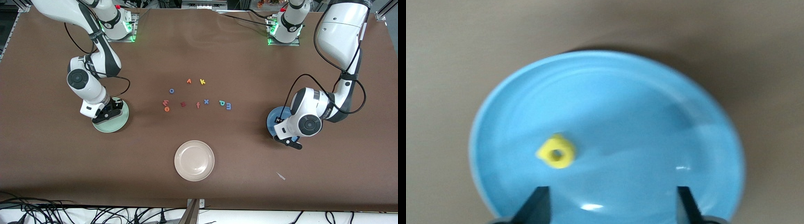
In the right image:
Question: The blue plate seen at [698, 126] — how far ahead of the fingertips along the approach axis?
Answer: 0.029m from the fingertips.

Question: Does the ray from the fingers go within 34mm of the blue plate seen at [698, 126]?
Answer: no

